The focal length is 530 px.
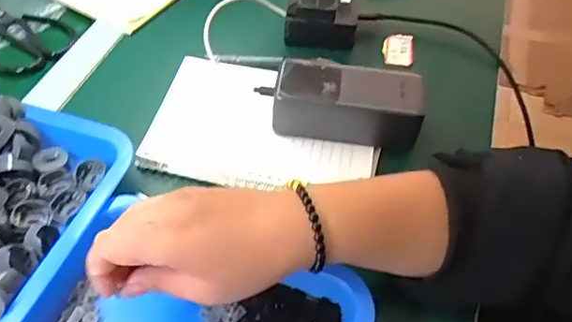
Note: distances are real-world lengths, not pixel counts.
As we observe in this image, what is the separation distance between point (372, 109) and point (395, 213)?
0.377 ft

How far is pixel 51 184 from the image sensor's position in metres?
0.43

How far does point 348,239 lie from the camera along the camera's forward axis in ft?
1.22

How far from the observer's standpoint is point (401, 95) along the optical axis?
1.515 feet

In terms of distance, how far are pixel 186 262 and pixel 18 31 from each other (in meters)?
0.41

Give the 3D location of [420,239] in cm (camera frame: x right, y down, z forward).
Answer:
(9.1, 5.3, 36.5)

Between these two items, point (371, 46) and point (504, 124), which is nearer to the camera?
point (371, 46)

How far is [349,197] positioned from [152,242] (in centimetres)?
13.9

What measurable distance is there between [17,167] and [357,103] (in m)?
0.28

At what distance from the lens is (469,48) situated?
1.897 feet

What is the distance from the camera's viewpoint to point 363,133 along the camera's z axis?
0.47 meters

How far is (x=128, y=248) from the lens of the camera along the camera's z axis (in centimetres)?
31.1

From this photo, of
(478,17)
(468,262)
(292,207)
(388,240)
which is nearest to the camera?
(292,207)

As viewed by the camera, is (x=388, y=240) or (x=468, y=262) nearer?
(x=388, y=240)

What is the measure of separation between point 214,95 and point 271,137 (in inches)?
3.38

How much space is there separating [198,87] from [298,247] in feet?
0.88

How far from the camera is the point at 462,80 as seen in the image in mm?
555

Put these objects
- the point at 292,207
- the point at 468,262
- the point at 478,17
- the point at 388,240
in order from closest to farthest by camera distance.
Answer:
the point at 292,207 < the point at 388,240 < the point at 468,262 < the point at 478,17

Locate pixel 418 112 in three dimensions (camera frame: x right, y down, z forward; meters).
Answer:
(0.112, -0.041, 0.451)

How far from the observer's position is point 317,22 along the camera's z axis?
551 millimetres

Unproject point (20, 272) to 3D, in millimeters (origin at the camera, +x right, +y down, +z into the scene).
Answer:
(-182, 76, 361)

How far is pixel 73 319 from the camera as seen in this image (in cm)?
36.6

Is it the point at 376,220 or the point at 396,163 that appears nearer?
the point at 376,220
